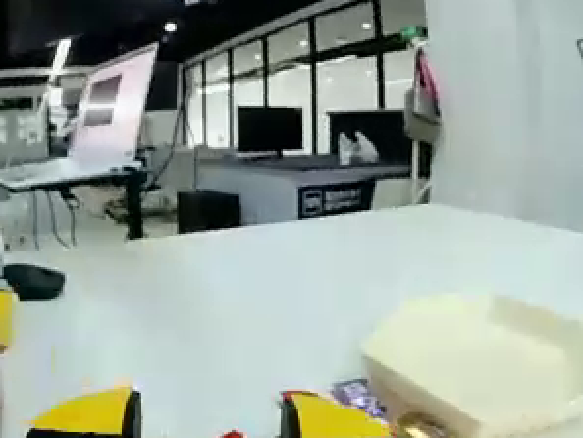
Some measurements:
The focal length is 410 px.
From the camera, how far is the spot at pixel (373, 52), in m?
=> Approximately 4.0 m.
Depth reading at the spot at pixel (519, 116), in m?
=> It's about 2.3 m away.
what is distance of the spot at pixel (299, 146) to the camera
(in m)
=> It's about 3.3 m away.
